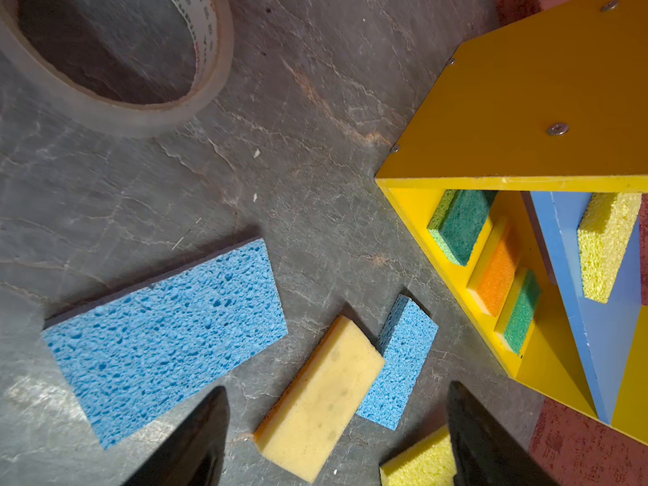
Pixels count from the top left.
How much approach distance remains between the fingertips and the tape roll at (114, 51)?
The tape roll at (114, 51) is 11.9 centimeters ahead.
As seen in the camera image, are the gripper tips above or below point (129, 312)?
In the camera image, the gripper tips are below point (129, 312).
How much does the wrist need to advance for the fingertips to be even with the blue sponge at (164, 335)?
Roughly 7.0 centimeters ahead of the tips.
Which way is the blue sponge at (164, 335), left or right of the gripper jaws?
I'm going with left.
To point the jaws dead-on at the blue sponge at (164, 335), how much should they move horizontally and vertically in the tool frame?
Move 10.2 centimeters to the left and 4.1 centimeters down.
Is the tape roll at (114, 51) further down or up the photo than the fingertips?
In the photo, the tape roll at (114, 51) appears further up.
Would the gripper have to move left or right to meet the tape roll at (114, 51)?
Left, no doubt.
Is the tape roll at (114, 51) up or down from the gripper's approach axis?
In the gripper frame, pointing straight at the tape roll at (114, 51) requires the gripper to move up.
